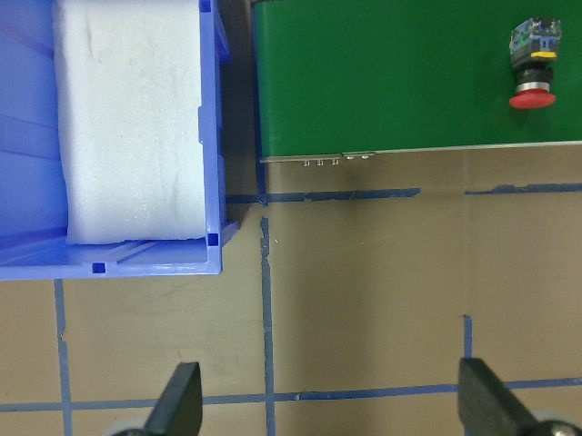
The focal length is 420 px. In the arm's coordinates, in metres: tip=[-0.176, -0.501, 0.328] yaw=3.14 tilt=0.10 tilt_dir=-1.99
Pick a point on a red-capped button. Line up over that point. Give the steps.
Red-capped button: pixel (532, 99)
Spot straight below the gripper: (295, 263)
Error right in the image ≈ 0.223 m
Error up in the image ≈ 0.161 m
Image right, in the arm's axes = (cos(yaw), sin(yaw)) = (cos(3.14), sin(3.14)) = (-1.000, 0.002)
Image up, in the arm's axes = (-sin(yaw), cos(yaw)) = (-0.002, -1.000)
Move = error right * image right + error up * image up = 0.223 * (-1.000, 0.002) + 0.161 * (-0.002, -1.000) = (-0.223, -0.161) m
New position = tip + move = (-0.176, -0.501) + (-0.223, -0.161) = (-0.399, -0.662) m
Length of the move = sqrt((-0.223)^2 + (-0.161)^2) = 0.275 m
Already lined up (within 0.02 m)? 0.275 >= 0.02, so no
